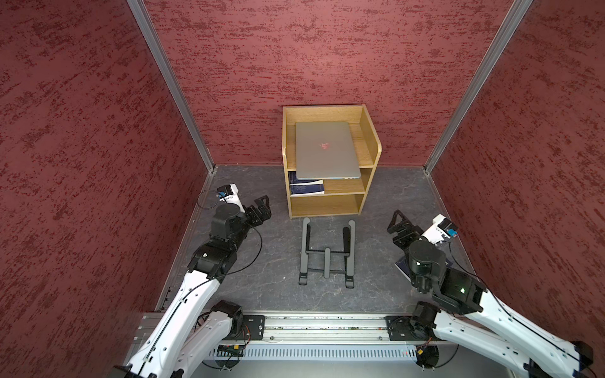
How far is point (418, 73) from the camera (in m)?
0.885
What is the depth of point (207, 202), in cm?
109.3
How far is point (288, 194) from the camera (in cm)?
88.5
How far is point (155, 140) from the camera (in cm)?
82.7
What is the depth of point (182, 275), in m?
0.866
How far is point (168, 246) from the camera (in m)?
0.908
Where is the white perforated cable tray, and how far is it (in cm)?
(222, 352), 73.7 cm
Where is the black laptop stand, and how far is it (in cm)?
(327, 262), 86.2 cm
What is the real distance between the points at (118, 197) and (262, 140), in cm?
63.1
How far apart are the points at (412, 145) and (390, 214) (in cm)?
39.2
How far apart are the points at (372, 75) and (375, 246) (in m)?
0.689
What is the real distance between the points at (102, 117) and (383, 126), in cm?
102.1
